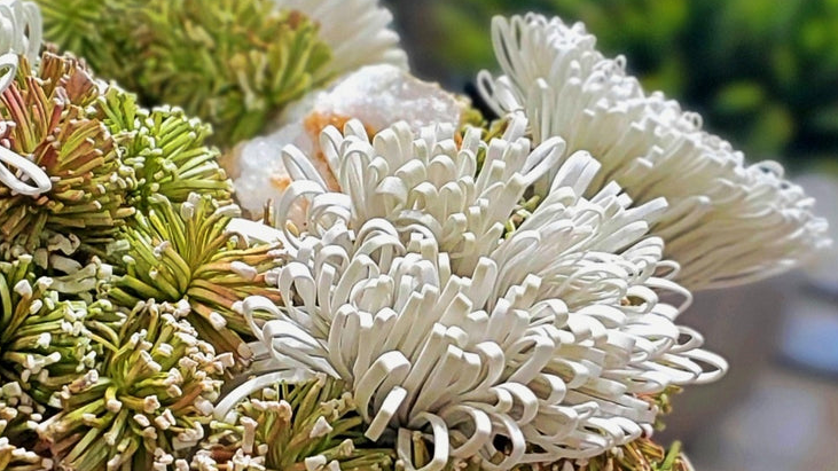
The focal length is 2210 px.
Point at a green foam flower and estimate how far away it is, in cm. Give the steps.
Pixel: (216, 49)
Edge pixels: (117, 25), (322, 76)
Size in the image = √((322 − 117)² + (76 − 25)²) = 211 px
Physical size ≈ 6.2 cm
Depth = focal length × physical size ÷ size in the image = 2210 × 6.2 ÷ 211 = 64.9 cm
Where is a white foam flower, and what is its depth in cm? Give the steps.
Pixel: (475, 298)
Edge pixels: (277, 230), (715, 374)
Size in the image = √((715 − 277)² + (374 − 230)²) = 461 px
Physical size ≈ 10.8 cm
Depth = focal length × physical size ÷ size in the image = 2210 × 10.8 ÷ 461 = 51.8 cm
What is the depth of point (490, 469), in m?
0.522
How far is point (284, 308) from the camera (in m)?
0.529
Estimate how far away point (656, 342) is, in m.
0.518
